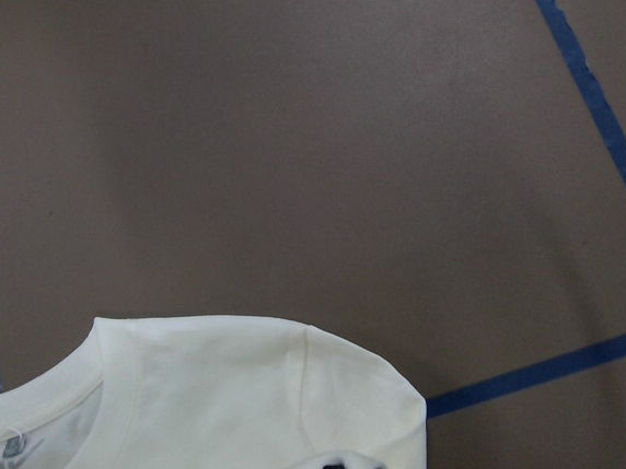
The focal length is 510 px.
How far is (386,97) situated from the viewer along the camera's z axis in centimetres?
28.8

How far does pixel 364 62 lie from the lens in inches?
11.51

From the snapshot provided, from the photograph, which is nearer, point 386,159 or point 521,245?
point 521,245

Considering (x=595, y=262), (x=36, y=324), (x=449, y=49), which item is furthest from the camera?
(x=36, y=324)

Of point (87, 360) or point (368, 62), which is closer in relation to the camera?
point (368, 62)

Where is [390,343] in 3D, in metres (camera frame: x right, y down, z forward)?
(0.042, 0.059, 0.276)

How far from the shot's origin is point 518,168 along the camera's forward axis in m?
0.268

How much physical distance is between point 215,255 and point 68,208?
10.9cm

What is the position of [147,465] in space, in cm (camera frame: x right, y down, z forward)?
(-9.7, 13.5, 29.7)

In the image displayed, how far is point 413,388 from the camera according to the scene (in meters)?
0.266

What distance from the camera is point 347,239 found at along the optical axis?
0.940 ft

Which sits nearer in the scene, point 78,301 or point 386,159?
point 386,159

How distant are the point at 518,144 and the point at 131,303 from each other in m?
0.244

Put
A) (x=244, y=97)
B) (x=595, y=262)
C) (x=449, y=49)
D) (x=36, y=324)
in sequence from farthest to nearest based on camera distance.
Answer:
1. (x=36, y=324)
2. (x=244, y=97)
3. (x=449, y=49)
4. (x=595, y=262)

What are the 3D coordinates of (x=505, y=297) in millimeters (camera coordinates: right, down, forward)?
(100, 33, 265)

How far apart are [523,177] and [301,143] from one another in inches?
4.88

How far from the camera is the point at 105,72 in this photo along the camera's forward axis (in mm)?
333

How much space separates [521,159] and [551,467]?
0.156 m

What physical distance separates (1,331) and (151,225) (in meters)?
0.128

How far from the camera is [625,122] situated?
10.14 inches

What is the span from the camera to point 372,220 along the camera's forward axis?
0.932ft

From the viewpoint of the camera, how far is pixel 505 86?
10.75 inches

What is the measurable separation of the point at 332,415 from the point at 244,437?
2.06 inches
